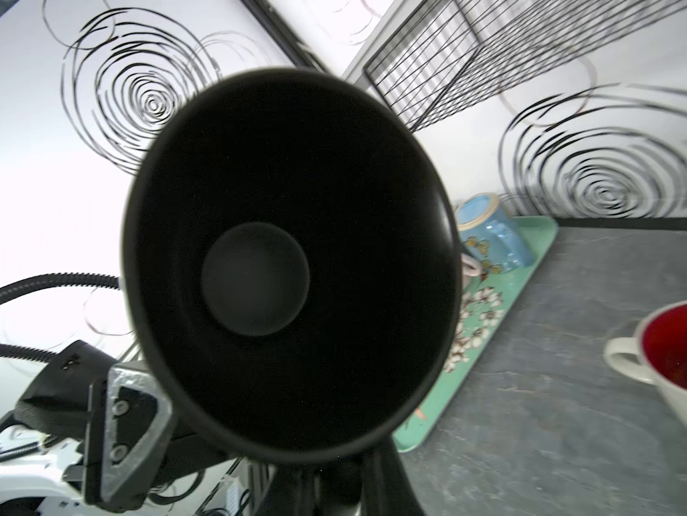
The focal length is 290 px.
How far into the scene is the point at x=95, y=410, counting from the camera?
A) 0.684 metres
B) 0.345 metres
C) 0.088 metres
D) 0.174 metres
D) 0.174 metres
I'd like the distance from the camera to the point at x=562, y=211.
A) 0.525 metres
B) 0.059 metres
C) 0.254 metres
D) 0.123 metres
A) 0.525 metres
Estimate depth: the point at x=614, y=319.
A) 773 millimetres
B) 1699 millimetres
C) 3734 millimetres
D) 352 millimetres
D) 352 millimetres
